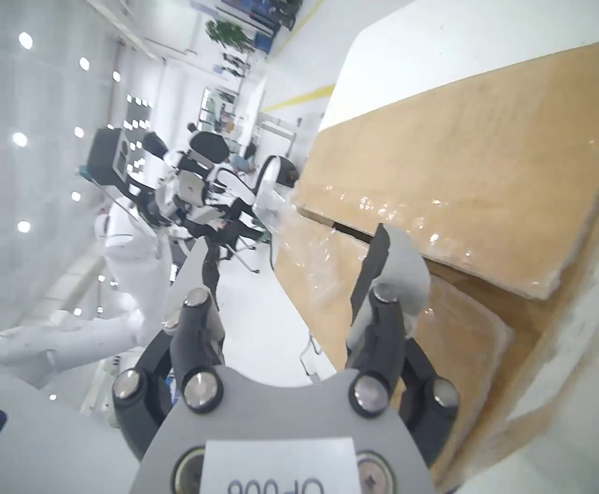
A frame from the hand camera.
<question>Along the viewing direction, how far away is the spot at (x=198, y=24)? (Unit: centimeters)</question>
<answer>Roughly 509.7 cm.</answer>
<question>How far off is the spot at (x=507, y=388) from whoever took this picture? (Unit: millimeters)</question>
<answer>Maybe 90 mm.</answer>
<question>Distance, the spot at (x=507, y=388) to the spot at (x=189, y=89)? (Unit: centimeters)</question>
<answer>Roughly 810.6 cm.</answer>
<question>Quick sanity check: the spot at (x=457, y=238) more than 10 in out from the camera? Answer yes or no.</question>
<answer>no</answer>
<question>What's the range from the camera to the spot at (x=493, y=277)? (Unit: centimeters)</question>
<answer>Maybe 9.8 cm.</answer>
